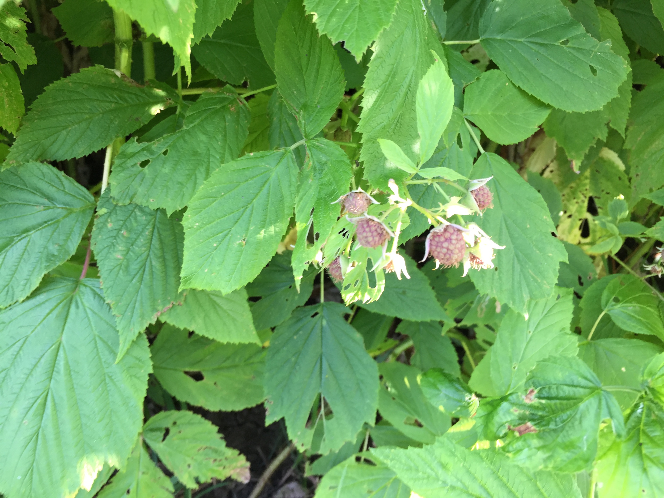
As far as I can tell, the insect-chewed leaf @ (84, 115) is 212 millimeters from the camera.
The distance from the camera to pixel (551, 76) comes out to 212 millimeters.
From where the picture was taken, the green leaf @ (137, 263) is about 214 millimeters away.
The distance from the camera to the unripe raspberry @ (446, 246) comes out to 165 millimeters.
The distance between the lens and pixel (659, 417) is 168 millimeters.
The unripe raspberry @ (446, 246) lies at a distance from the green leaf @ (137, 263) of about 127 millimeters.
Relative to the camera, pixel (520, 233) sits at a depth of 222 millimeters.
